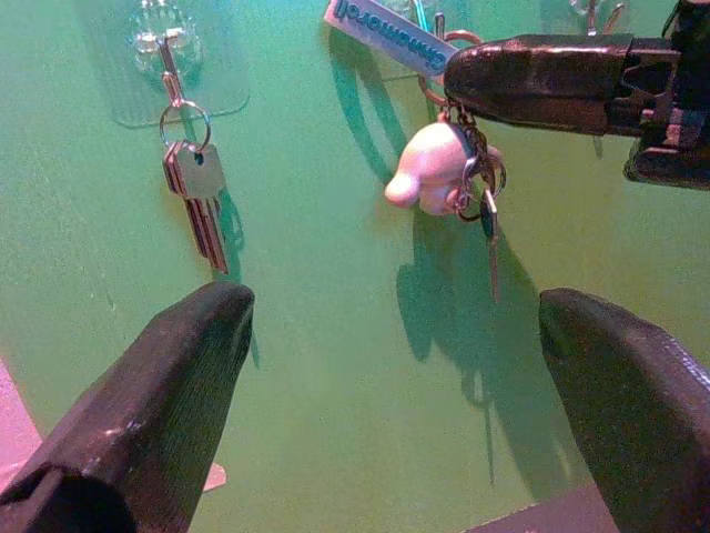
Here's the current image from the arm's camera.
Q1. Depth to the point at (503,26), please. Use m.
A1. 0.194

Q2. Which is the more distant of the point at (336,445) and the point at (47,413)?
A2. point at (336,445)

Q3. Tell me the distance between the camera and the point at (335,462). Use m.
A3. 0.241

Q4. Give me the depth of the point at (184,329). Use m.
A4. 0.073

